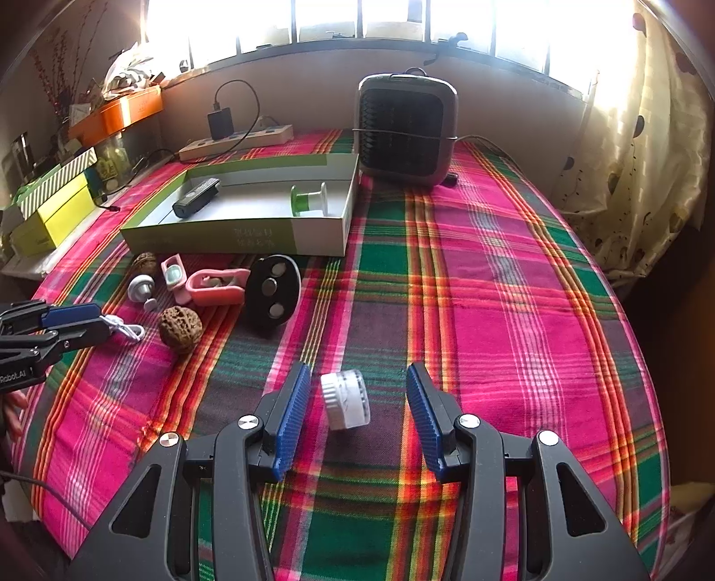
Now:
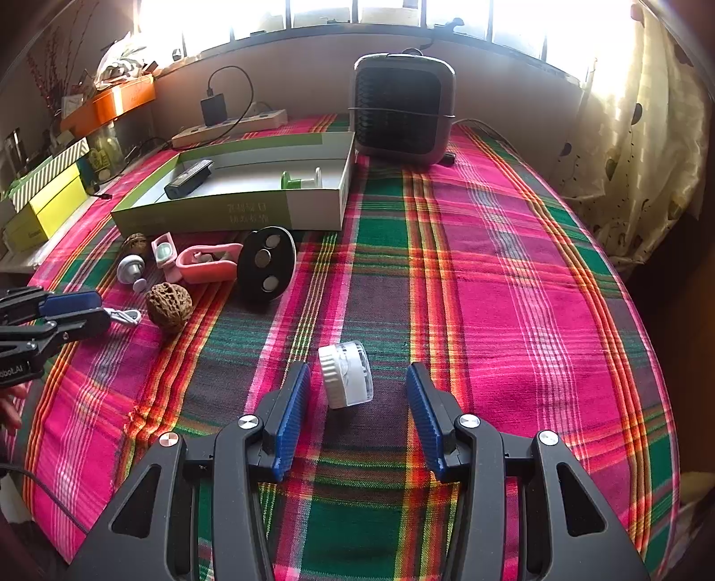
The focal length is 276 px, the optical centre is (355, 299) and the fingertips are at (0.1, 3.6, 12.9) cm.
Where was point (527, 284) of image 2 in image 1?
[523, 309]
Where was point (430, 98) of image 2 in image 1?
[433, 121]
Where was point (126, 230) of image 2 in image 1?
[135, 247]
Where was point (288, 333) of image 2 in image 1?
[293, 358]
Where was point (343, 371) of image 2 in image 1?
[343, 398]
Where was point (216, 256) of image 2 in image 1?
[224, 280]
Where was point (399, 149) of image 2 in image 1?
[402, 171]
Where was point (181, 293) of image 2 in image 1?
[191, 317]
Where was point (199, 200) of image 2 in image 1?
[207, 224]
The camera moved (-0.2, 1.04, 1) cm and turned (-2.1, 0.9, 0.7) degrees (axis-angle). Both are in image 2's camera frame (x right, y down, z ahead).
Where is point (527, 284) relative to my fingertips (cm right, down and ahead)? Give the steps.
In image 1: (523, 309)
Lens distortion: too large to triangulate
Depth by eye: about 16.7 cm
Right of the camera: about 12.2 cm
Down from the camera: about -1.1 cm
Offset = (right, down, depth) - fingertips = (12.2, -1.1, 16.7) - (0.1, 3.6, 12.9) = (12.1, -4.7, 3.8) cm
Between the fingers? no
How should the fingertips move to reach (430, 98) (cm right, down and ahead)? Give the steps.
In image 1: (433, 121)
Lens distortion: too large to triangulate
Depth by eye: about 21.9 cm
Right of the camera: about 7.7 cm
Down from the camera: about -20.5 cm
Offset = (right, down, depth) - fingertips = (7.7, -20.5, 21.9) - (0.1, 3.6, 12.9) = (7.6, -24.1, 9.0) cm
Between the fingers? no
